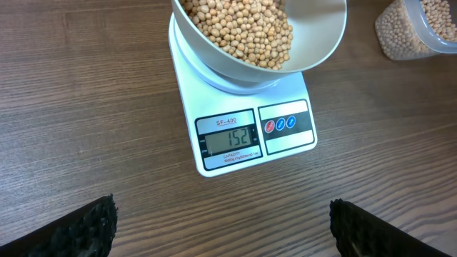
Based on the photo, the length of the display is estimated at 1.9 inches.
In reality, the display is 0.8 inches wide.
Going straight from the display seen at [224, 141] to the bowl seen at [318, 16] covers 6.5 inches.
